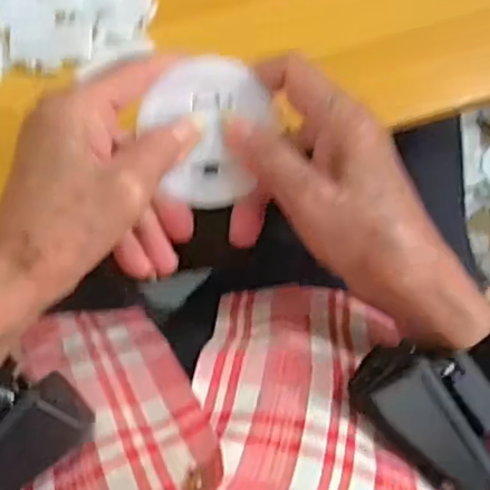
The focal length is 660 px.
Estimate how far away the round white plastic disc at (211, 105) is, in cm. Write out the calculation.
Edge pixels: (205, 56), (205, 210)
True size ≈ 7.3 cm
Size in the image = 210 − 56 = 154 px
Distance from the camera = focal length × true size / size in the image = 660 × 7.3 / 154 = 31.3 cm
